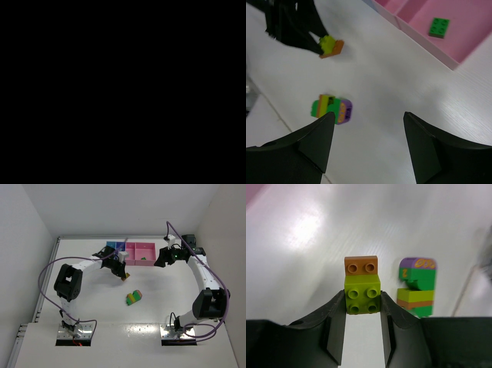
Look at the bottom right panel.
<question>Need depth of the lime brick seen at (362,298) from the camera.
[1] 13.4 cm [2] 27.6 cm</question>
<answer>[1]</answer>
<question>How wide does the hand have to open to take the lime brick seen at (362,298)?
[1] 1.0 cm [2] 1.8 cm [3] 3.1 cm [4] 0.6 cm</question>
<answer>[3]</answer>
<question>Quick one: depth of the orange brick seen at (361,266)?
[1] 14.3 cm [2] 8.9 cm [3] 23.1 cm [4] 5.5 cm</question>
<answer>[1]</answer>
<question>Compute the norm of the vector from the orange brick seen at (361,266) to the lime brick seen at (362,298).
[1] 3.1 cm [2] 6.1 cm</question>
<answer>[1]</answer>
